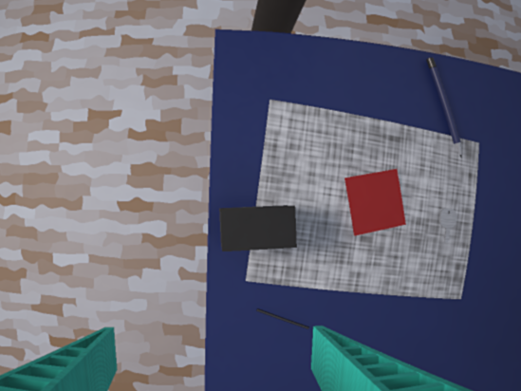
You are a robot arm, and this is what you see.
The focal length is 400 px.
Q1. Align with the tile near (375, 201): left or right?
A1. Pretty sure it's right.

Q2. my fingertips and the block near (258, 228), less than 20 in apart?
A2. yes

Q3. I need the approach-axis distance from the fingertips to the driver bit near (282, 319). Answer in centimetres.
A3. It's 33 cm.

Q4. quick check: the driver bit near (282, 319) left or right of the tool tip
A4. Right for the driver bit near (282, 319).

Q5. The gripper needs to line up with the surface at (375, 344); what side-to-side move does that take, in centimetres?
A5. Something like 21 cm right.

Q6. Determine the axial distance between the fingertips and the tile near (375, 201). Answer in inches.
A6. That'd be 13 in.

